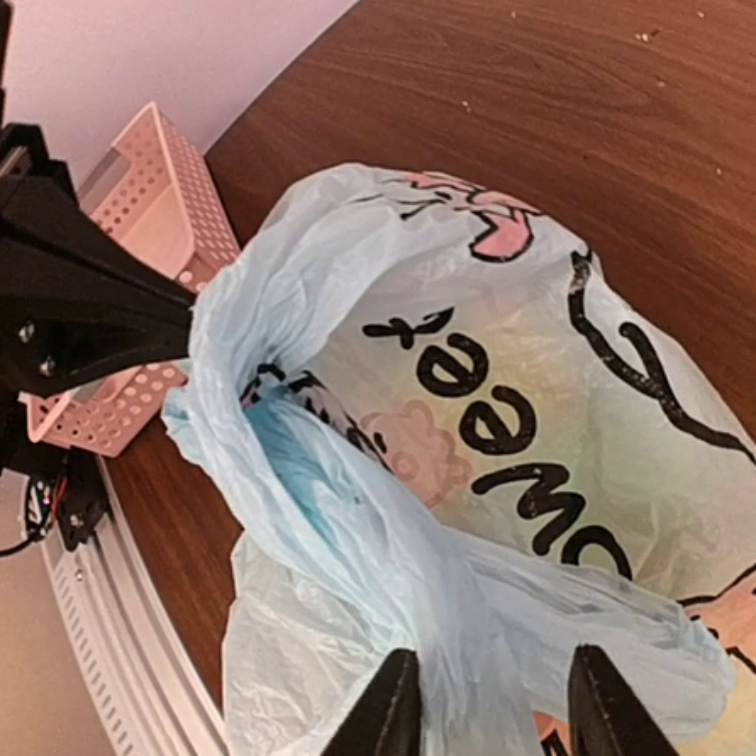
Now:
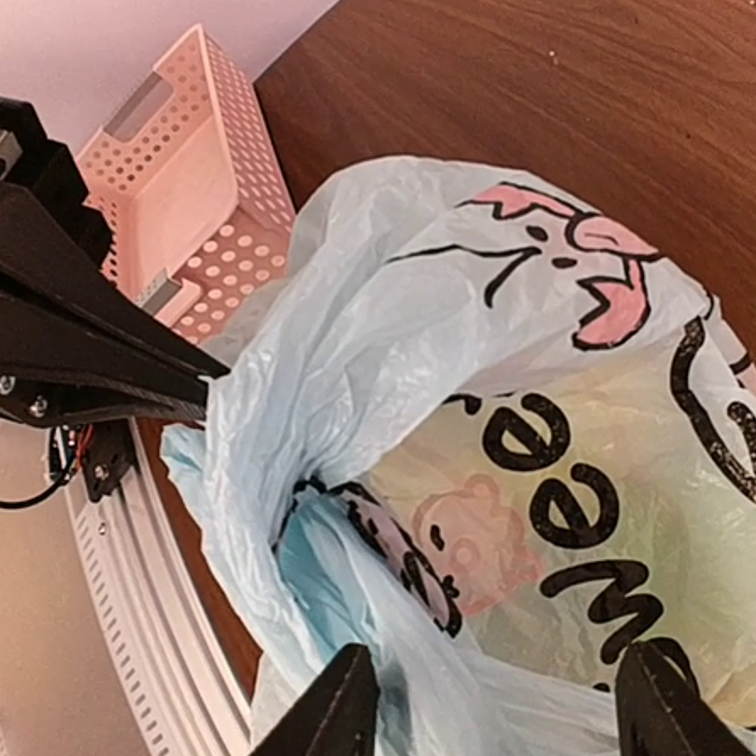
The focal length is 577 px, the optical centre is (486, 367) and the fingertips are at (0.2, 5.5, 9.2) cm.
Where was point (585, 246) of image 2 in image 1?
[480, 202]
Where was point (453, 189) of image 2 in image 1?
[381, 174]
